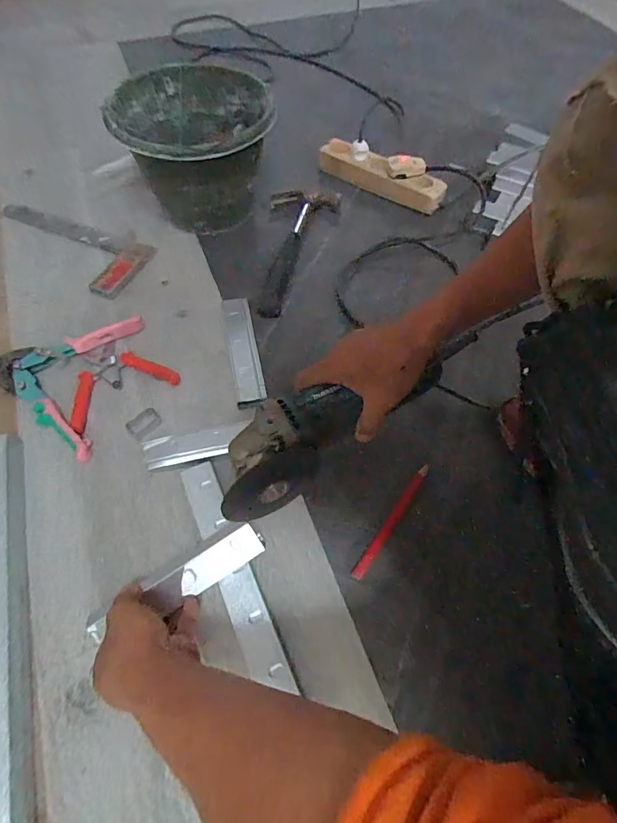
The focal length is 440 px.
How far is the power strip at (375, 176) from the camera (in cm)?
80.1
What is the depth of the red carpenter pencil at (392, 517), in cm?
50.4
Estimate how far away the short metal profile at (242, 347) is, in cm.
60.5
